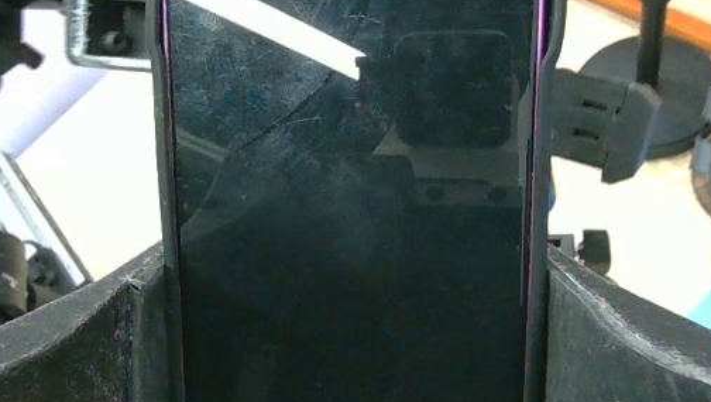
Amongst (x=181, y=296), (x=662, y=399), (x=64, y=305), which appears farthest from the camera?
(x=181, y=296)

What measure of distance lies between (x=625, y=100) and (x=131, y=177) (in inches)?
22.18

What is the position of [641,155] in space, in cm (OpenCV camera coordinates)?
(8.0, -1.3, 17.0)

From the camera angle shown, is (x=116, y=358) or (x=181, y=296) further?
(x=181, y=296)

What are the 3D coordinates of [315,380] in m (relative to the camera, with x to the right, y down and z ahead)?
(-0.008, 0.035, 0.120)

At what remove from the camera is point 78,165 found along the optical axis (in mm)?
679

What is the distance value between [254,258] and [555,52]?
6.6 centimetres

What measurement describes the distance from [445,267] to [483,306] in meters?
0.010

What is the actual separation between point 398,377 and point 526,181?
44 mm

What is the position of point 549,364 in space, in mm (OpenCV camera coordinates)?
(37, 32, 119)

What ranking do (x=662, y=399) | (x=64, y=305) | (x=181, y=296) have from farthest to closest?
(x=181, y=296) > (x=64, y=305) > (x=662, y=399)

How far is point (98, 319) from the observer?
0.094 meters

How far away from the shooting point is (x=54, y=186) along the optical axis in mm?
676

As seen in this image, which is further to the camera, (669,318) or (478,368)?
(478,368)

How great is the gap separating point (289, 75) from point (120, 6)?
4.88 inches

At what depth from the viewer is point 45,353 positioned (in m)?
0.079

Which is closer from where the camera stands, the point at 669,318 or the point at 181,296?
the point at 669,318

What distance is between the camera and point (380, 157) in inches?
4.39

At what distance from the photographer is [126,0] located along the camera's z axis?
0.673 feet

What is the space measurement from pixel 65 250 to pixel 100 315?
1.924ft

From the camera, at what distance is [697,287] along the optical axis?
0.412 meters

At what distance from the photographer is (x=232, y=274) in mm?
118

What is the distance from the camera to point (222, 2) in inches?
4.32
